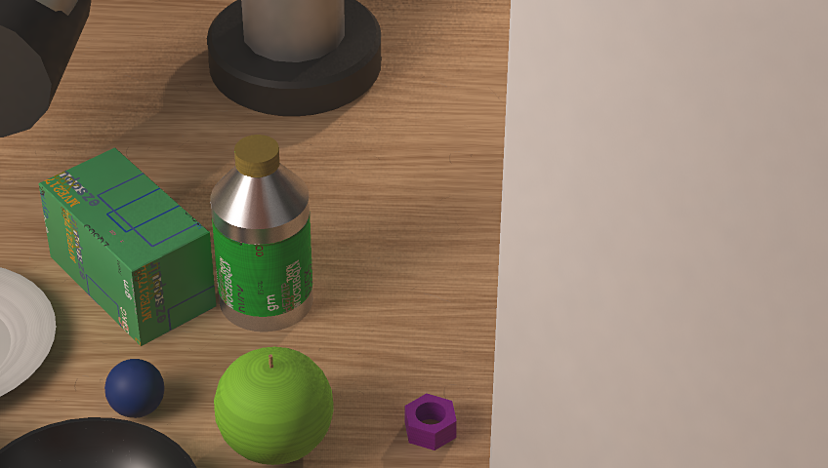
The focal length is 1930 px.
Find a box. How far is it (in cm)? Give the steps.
Position in the image: (129, 246)
Edge pixels: (59, 173), (200, 314)
Size in pixels = sqrt((200 - 59)**2 + (314 - 173)**2) = 199 px
True size ~ 14.3 cm
Depth = focal length * true size / size in pixels = 1930 * 14.3 / 199 = 138.7 cm
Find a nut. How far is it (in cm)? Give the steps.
Position in the image: (431, 432)
Edge pixels: (431, 395), (431, 448)
Size in pixels = 448 - 395 = 53 px
True size ~ 3.7 cm
Depth = focal length * true size / size in pixels = 1930 * 3.7 / 53 = 134.7 cm
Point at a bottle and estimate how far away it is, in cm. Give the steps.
Position in the image: (262, 239)
Edge pixels: (213, 235), (310, 230)
Size in pixels = sqrt((310 - 213)**2 + (235 - 230)**2) = 97 px
True size ~ 6.6 cm
Depth = focal length * true size / size in pixels = 1930 * 6.6 / 97 = 131.3 cm
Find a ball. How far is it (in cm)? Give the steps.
Position in the image: (134, 388)
Edge pixels: (113, 367), (155, 409)
Size in pixels = sqrt((155 - 113)**2 + (409 - 367)**2) = 59 px
True size ~ 3.9 cm
Depth = focal length * true size / size in pixels = 1930 * 3.9 / 59 = 127.6 cm
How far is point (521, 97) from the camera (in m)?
0.884
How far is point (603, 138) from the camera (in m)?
0.821
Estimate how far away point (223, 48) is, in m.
1.561
